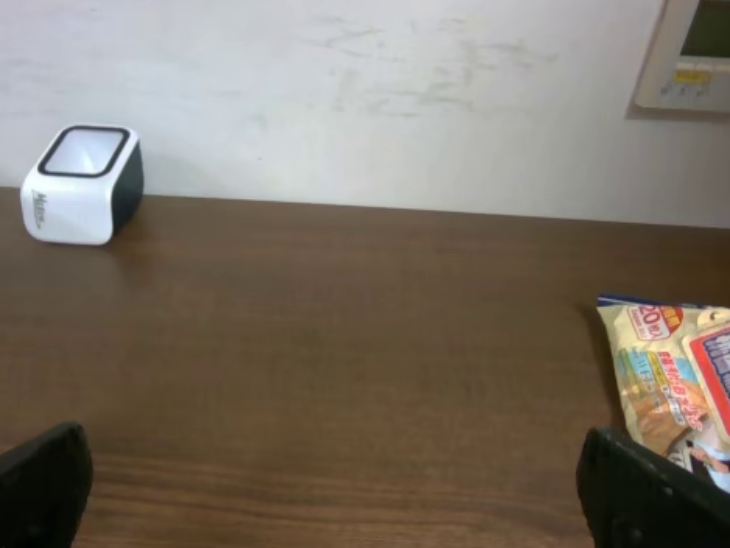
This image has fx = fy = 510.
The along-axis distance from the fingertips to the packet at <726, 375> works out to 18.9 centimeters.
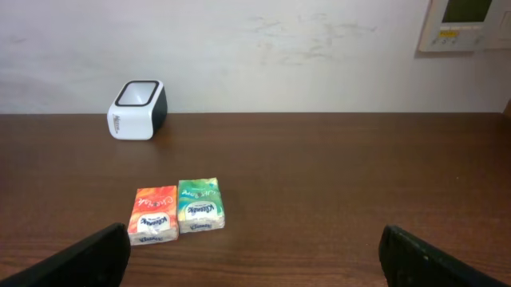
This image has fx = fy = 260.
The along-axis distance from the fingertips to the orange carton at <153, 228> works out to 14.9 centimeters.
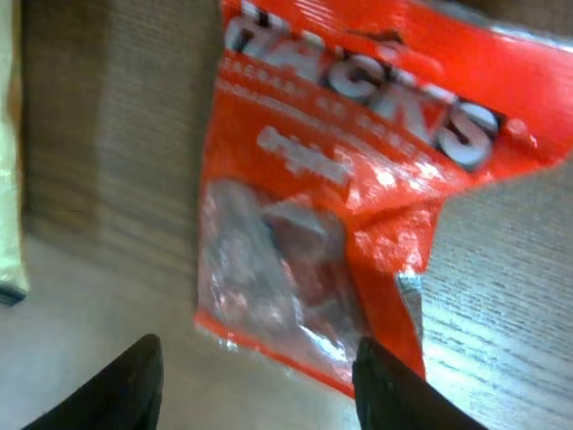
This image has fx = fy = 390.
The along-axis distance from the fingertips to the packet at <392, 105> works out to 5.5 centimeters.
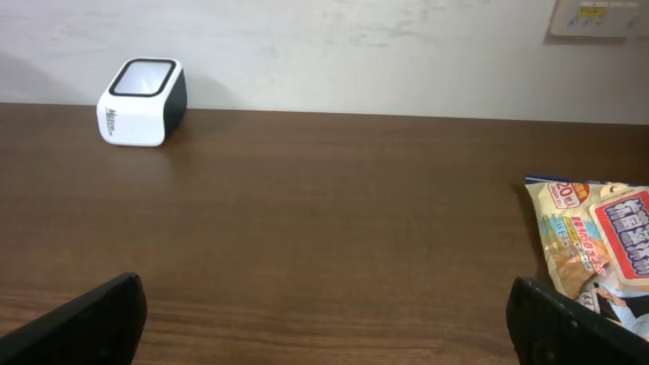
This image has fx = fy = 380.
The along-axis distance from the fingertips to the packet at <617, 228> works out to 19.6 centimeters.
